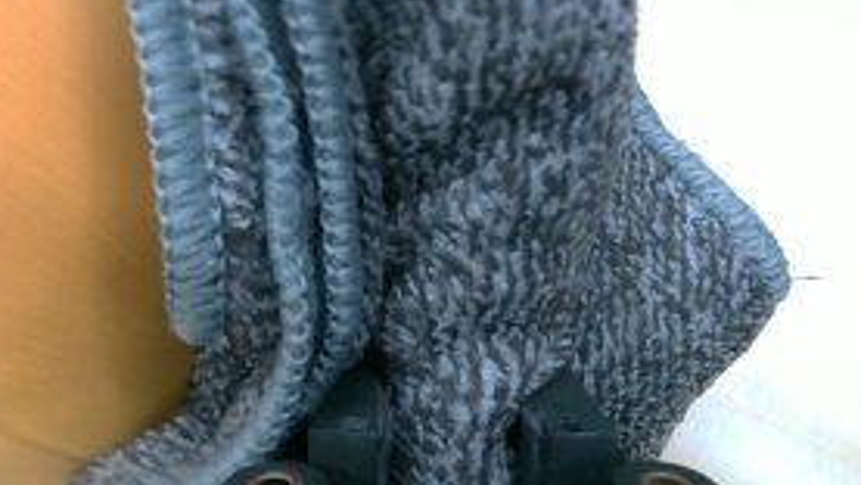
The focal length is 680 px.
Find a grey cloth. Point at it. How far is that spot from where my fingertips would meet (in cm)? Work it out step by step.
Where the fingertips would meet: pixel (425, 374), depth ~ 11.2 cm
Grey cloth: pixel (548, 234), depth ~ 8.1 cm
Ahead = object depth - fingertip depth = 8.1 - 11.2 = -3.1 cm
Right of the fingertips ~ 1.2 cm
Down from the fingertips ~ -1.9 cm
Straight-line distance = sqrt(ahead**2 + right**2 + down**2) = sqrt((-3.1)**2 + 1.2**2 + (-1.9)**2) = 3.8 cm
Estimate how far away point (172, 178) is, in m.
0.075
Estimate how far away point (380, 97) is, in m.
0.076
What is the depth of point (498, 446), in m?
0.080
